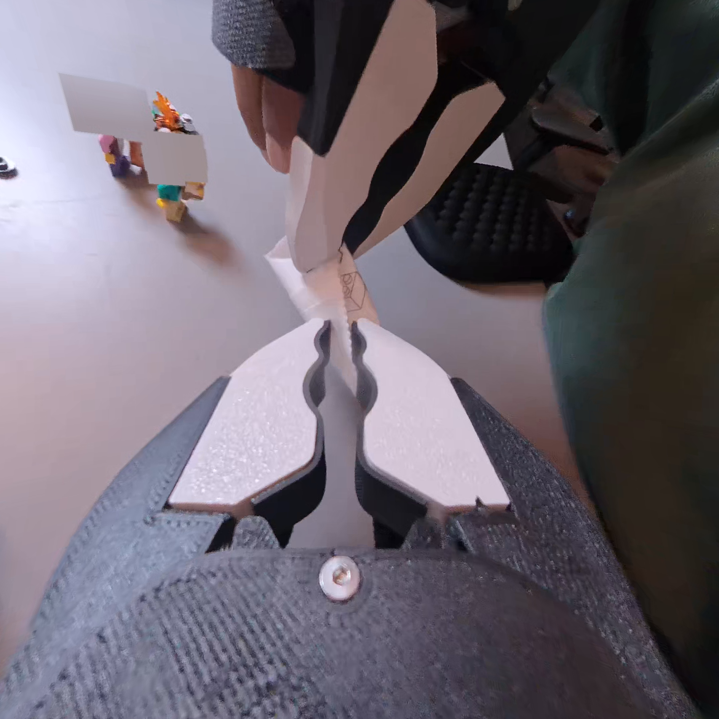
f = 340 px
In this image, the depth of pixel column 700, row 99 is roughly 205 millimeters.
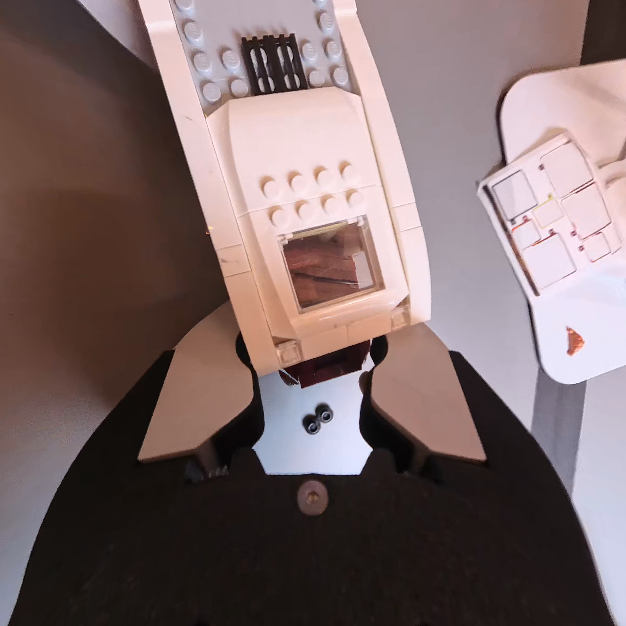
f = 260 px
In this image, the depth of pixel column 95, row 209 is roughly 148 millimeters.
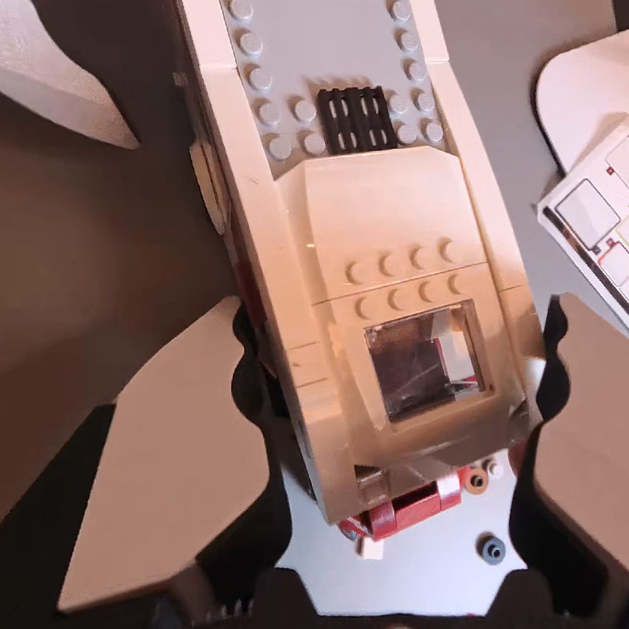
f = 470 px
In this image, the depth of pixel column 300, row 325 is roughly 103 millimeters.
